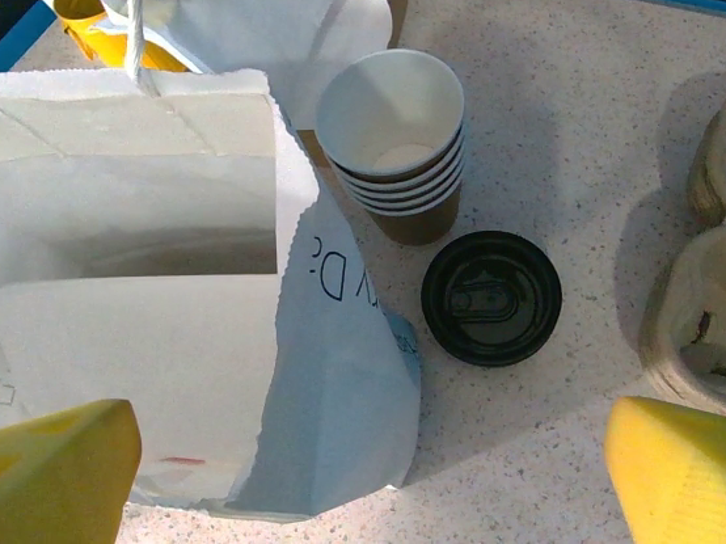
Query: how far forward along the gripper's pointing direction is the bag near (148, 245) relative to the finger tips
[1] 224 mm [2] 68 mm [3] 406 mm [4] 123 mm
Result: [1] 224 mm
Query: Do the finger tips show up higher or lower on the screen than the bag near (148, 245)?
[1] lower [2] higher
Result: [1] lower
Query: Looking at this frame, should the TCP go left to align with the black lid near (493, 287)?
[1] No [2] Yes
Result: [1] No
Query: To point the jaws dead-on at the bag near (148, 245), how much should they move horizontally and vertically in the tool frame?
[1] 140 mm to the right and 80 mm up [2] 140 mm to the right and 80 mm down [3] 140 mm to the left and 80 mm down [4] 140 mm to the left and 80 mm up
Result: [3] 140 mm to the left and 80 mm down
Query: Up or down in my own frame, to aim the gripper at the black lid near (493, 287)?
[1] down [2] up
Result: [1] down
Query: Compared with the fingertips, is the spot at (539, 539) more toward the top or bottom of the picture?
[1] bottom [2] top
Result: [1] bottom
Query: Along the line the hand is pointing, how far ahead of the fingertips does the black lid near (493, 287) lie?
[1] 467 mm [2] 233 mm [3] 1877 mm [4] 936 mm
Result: [2] 233 mm
